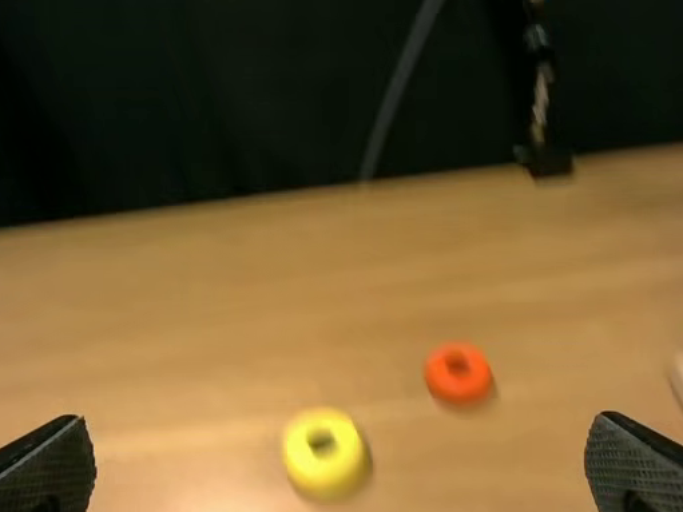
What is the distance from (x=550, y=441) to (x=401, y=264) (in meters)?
0.216

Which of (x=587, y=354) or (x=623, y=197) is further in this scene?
(x=623, y=197)

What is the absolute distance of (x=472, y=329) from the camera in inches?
15.68

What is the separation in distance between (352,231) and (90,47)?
1.502 feet

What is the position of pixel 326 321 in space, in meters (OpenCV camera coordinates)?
(-0.012, 0.053, 0.423)

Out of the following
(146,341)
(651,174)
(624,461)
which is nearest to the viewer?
(624,461)

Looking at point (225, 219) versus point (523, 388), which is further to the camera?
point (225, 219)

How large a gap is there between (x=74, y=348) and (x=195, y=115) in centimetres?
42.7

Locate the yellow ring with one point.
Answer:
[304,473]

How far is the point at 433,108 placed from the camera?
2.460ft

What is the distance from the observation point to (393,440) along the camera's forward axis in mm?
317

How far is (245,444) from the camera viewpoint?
32.5 cm

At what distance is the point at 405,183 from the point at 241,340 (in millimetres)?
310

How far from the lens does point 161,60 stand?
0.708m

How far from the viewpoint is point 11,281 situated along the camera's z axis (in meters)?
0.521

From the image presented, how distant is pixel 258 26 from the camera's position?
69.1cm

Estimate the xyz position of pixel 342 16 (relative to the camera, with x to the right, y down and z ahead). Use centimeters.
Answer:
(0.2, -31.3, 68.8)

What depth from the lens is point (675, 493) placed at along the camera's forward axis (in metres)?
0.063
